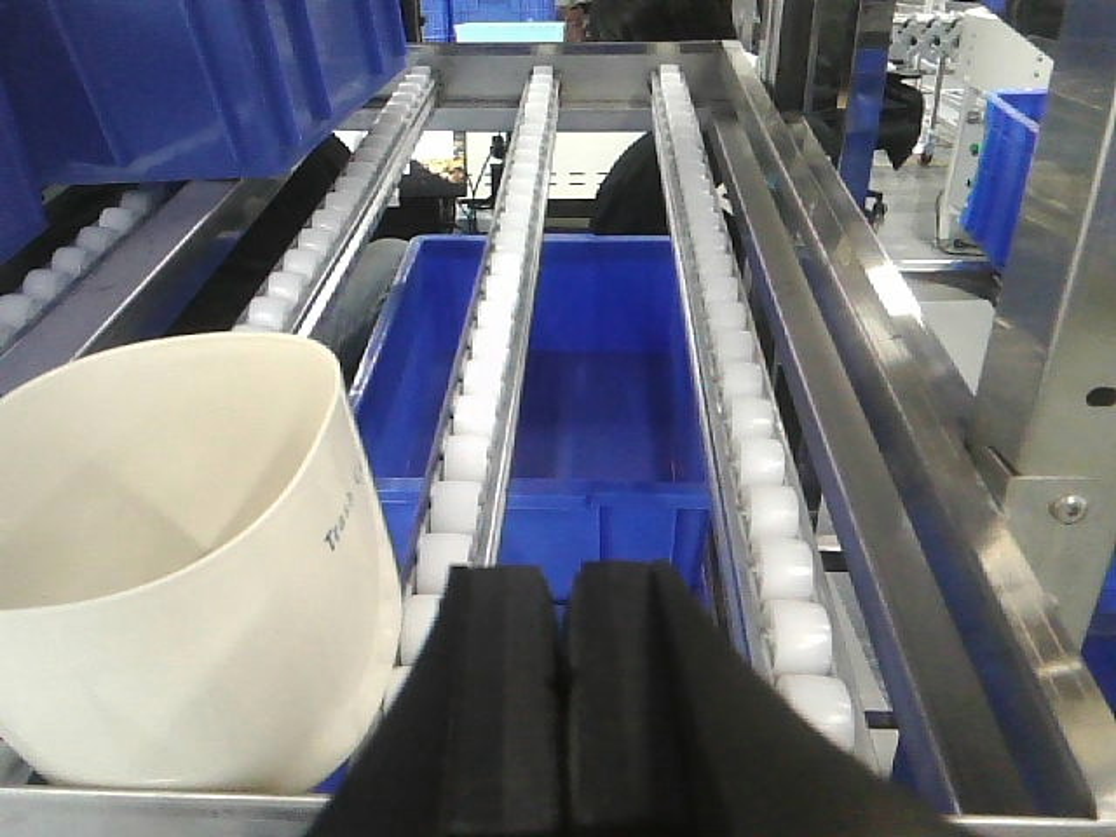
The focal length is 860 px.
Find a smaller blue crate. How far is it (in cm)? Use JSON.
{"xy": [1017, 112], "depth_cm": 92.5}
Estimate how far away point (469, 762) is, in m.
0.076
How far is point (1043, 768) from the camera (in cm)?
26.5
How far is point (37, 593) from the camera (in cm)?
29.2
